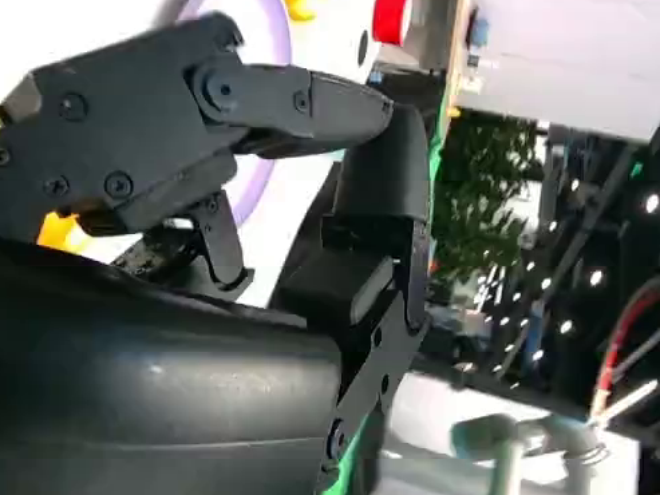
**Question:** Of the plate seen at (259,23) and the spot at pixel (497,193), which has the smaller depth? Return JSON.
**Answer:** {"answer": "plate seen at (259,23)"}

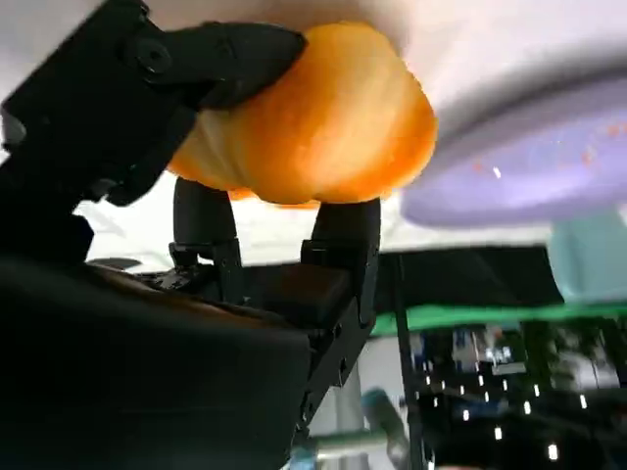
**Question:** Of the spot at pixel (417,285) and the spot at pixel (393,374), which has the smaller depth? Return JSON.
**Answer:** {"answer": "spot at pixel (417,285)"}

